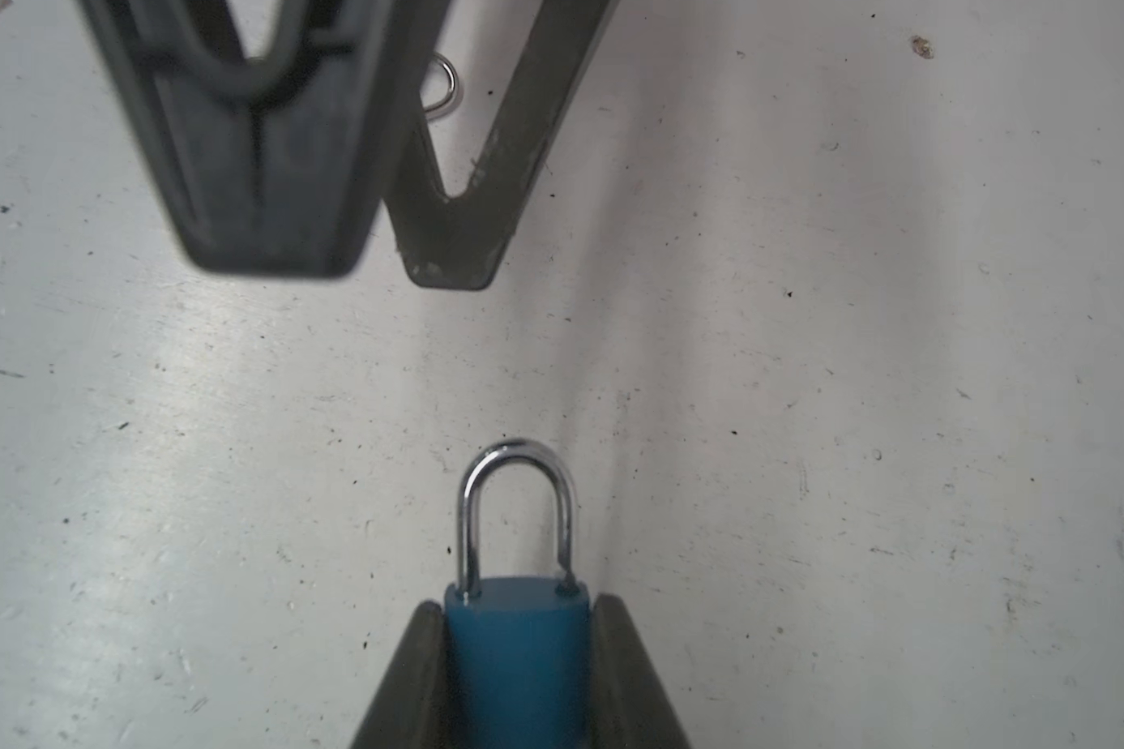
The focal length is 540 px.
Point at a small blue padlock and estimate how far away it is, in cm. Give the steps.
Pixel: (519, 621)
Edges: (444, 602), (589, 602)
Size in pixels = 589 − 444 = 145 px
Real size ≈ 2.4 cm
Depth = focal length × real size / size in pixels = 540 × 2.4 / 145 = 8.9 cm
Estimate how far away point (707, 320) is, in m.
0.19
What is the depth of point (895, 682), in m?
0.17
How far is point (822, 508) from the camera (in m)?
0.18
